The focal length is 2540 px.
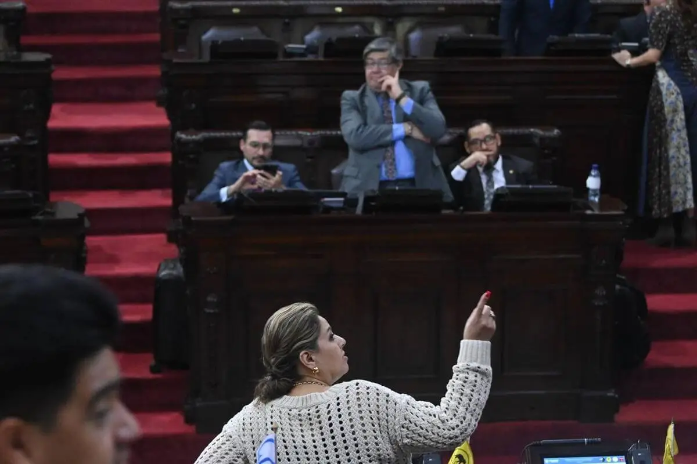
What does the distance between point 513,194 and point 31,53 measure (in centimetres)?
361

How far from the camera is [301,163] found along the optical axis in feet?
38.1

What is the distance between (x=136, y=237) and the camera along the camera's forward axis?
41.1 feet

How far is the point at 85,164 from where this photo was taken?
43.5 ft

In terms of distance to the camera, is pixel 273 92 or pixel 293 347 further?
pixel 273 92

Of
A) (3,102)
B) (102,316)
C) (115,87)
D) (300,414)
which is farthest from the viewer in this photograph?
(115,87)

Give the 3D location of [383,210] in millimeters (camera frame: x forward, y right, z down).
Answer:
(9867, 137, -82)

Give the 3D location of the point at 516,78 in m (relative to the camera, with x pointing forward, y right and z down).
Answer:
(12.40, 0.82, -0.75)

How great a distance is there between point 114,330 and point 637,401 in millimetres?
8692

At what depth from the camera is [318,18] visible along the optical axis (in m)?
14.0

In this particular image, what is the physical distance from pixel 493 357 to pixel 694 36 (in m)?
2.85

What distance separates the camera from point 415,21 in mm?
13984

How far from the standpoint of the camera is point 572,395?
33.1ft

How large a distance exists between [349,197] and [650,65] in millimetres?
2611

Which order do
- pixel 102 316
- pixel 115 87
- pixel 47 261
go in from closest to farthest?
pixel 102 316 < pixel 47 261 < pixel 115 87

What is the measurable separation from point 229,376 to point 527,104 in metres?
3.15

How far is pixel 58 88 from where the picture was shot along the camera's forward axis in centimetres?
1461

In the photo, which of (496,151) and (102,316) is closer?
(102,316)

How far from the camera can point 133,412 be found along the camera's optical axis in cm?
1035

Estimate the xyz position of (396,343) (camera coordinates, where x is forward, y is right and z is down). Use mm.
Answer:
(9984, 191, 438)

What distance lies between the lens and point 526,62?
12.4m

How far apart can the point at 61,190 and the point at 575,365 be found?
4.01 meters

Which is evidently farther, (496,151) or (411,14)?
(411,14)
